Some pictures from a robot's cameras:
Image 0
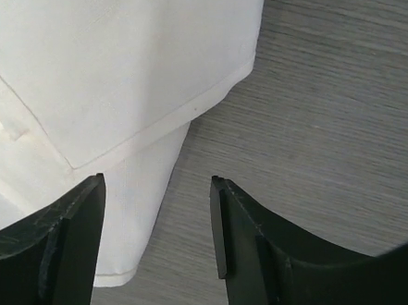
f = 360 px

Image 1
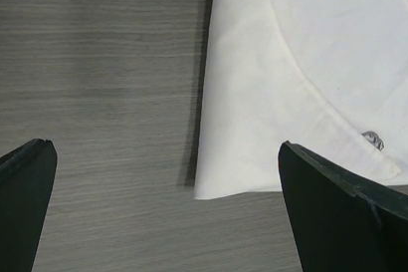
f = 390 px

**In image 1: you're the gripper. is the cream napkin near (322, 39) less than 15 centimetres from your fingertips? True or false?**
False.

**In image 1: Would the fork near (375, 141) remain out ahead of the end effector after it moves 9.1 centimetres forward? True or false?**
True.

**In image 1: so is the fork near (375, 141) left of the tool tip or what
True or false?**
False.

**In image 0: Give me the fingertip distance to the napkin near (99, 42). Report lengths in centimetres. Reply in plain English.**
Measured from the fingertips, the napkin near (99, 42) is 9.3 centimetres away.

